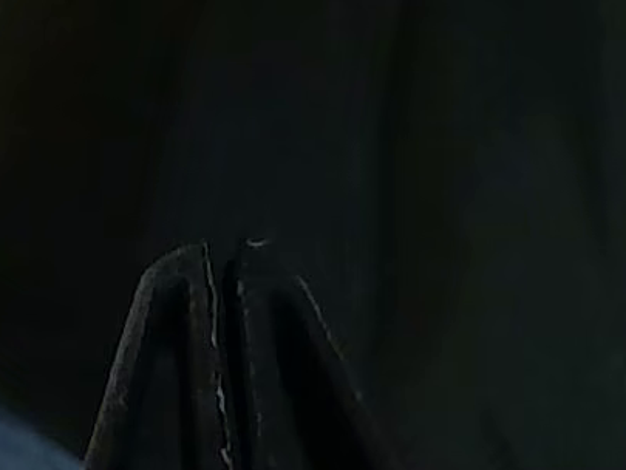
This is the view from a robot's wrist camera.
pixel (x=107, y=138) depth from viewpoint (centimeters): 19.0
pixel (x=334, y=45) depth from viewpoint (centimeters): 18.7
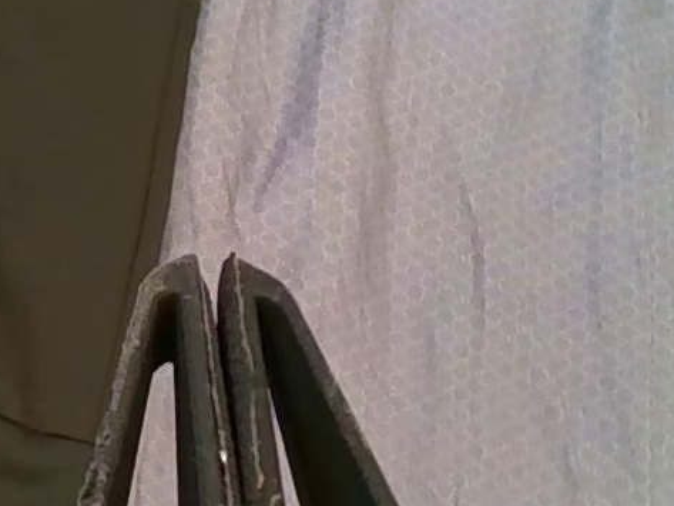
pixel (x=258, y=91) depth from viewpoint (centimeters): 36.5
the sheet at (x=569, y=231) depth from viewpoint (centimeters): 39.1
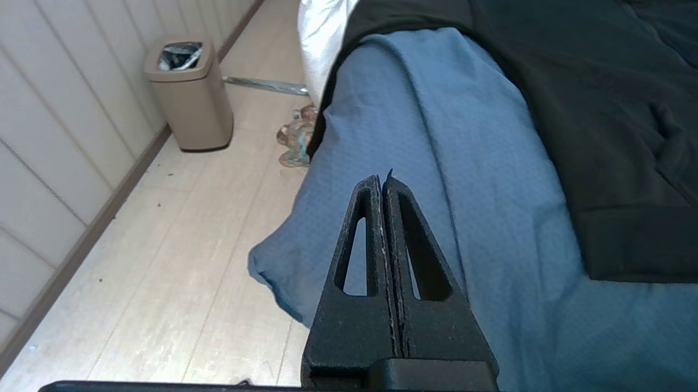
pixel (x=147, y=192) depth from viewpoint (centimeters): 111.1
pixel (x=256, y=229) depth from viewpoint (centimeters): 103.7
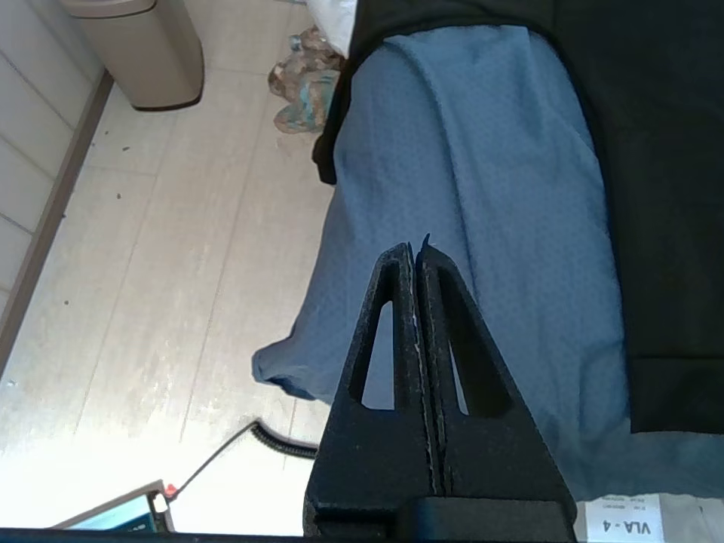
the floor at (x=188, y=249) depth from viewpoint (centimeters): 108.0
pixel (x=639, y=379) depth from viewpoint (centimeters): 38.4
